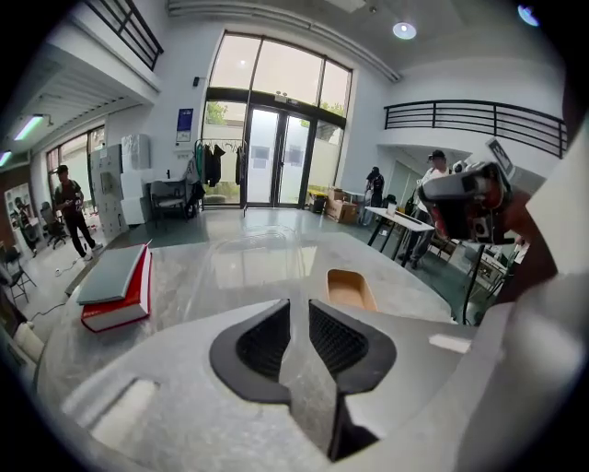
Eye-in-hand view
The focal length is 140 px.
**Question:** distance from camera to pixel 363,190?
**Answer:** 400 cm

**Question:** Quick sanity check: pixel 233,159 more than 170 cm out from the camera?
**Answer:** yes

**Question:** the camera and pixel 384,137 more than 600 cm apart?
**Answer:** no

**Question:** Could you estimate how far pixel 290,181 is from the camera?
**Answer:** 345 cm

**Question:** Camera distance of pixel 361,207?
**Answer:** 360 cm

